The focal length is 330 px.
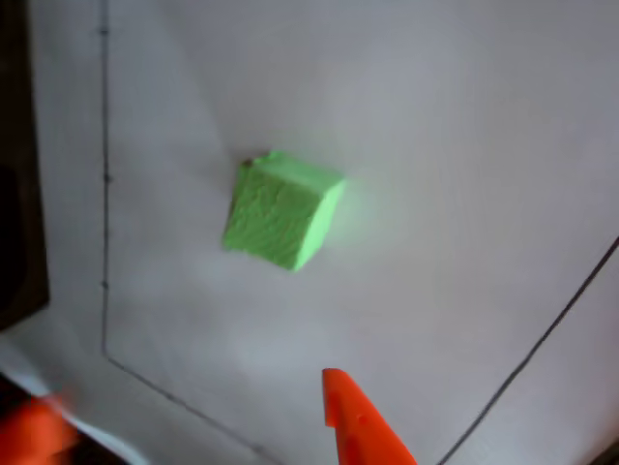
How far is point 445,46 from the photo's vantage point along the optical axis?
0.344 ft

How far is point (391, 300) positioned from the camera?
135 mm

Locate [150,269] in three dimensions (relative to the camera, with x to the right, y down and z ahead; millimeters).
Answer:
(-77, 16, 165)

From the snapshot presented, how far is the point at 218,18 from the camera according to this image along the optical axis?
12.2 centimetres

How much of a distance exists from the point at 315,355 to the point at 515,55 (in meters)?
0.134

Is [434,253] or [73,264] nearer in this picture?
[434,253]

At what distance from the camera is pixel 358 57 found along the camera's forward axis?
113mm

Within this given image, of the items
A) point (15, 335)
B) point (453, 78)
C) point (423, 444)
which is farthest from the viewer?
point (15, 335)

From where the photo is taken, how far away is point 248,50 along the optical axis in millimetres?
122

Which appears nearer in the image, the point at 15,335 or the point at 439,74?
the point at 439,74

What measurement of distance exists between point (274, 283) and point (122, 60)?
0.363 ft

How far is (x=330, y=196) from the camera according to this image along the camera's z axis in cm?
11.1

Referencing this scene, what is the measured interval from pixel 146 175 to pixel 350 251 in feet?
0.314

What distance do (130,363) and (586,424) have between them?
215mm

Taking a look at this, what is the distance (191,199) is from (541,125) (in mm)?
131

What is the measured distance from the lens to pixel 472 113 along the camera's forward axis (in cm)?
10.8

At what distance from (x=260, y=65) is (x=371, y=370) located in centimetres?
13.1

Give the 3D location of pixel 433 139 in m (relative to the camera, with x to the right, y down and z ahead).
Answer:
(0.043, -0.033, 0.114)

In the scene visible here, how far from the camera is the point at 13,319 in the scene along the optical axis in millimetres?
174

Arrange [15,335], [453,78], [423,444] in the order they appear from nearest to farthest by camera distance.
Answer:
[453,78]
[423,444]
[15,335]

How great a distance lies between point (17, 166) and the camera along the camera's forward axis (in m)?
0.156

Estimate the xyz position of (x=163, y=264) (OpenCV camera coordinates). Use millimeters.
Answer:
(-69, 13, 162)

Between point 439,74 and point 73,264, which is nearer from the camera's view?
point 439,74
